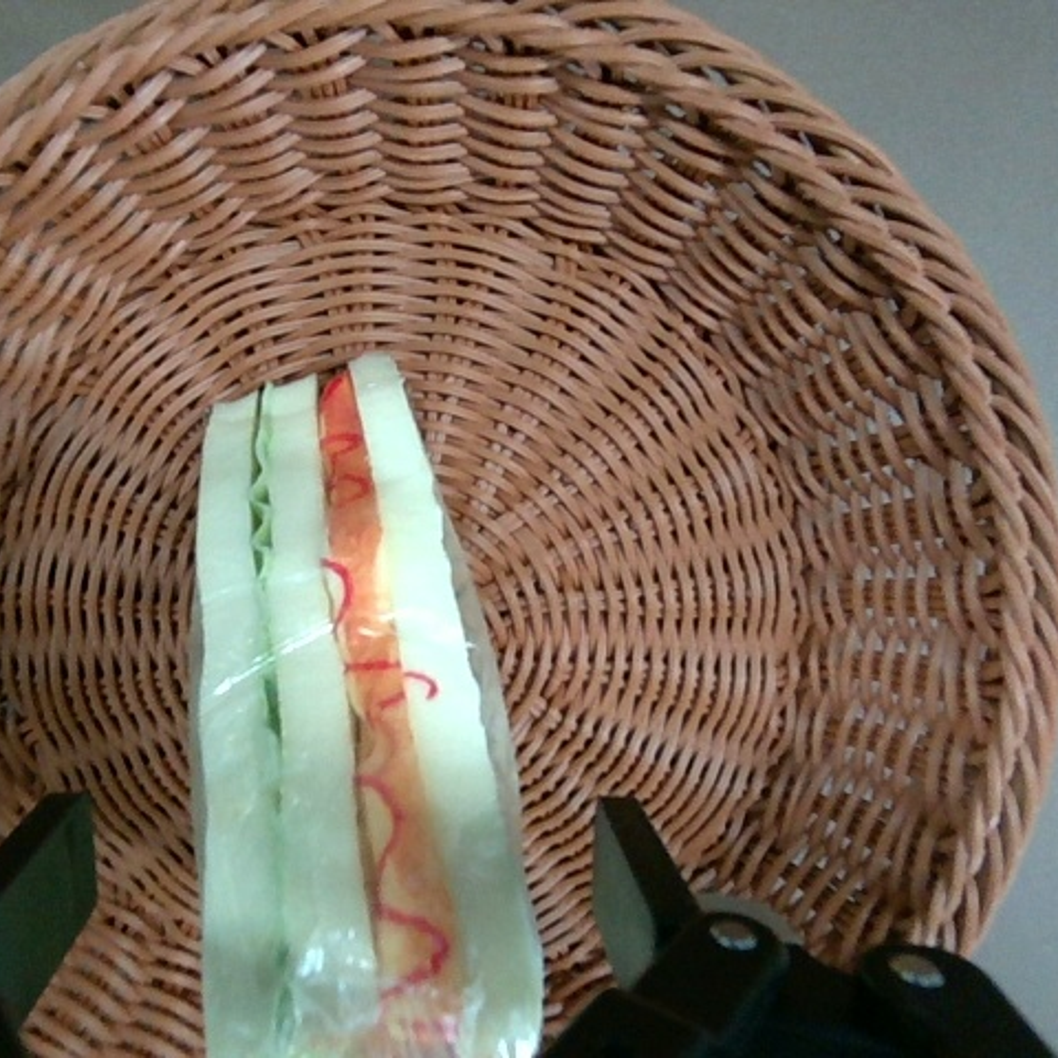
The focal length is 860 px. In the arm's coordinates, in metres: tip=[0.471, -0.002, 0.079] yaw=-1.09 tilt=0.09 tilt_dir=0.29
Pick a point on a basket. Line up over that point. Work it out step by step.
Basket: at (724, 395)
Where the gripper would land: (350, 814)
Offset right in the picture ≈ 0.094 m
Offset up in the picture ≈ 0.084 m
Picture right, in the arm's axes = (cos(yaw), sin(yaw)) = (cos(-1.09), sin(-1.09)) = (0.462, -0.887)
Picture up, in the arm's axes = (-sin(yaw), cos(yaw)) = (0.887, 0.462)
Move = offset right × picture right + offset up × picture up = 0.094 × (0.462, -0.887) + 0.084 × (0.887, 0.462) = (0.118, -0.045) m
Goal = tip + move = (0.471, -0.002) + (0.118, -0.045) = (0.589, -0.047) m
Distance to move = √(0.118² + (-0.045)²) = 0.126 m
Lined up before the move (within 0.02 m)? 0.126 ≥ 0.02, so no
